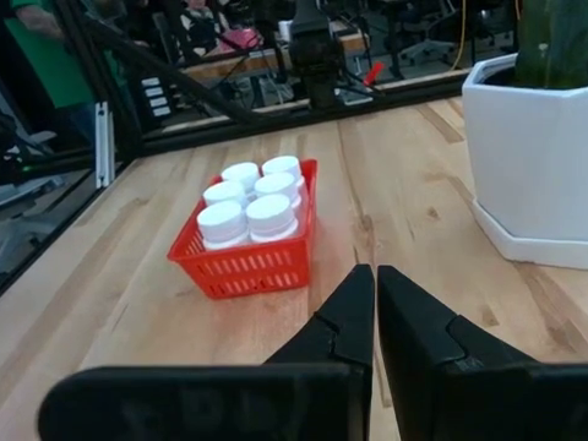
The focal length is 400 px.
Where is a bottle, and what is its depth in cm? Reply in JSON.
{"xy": [275, 224], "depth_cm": 30.4}
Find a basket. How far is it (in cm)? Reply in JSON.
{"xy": [255, 268], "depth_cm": 31.5}
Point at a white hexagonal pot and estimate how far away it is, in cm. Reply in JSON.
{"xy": [562, 142], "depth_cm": 24.5}
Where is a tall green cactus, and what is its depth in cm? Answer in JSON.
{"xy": [569, 28], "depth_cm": 24.4}
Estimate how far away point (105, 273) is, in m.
0.409
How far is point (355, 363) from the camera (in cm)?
5.8
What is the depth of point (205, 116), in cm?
84.3
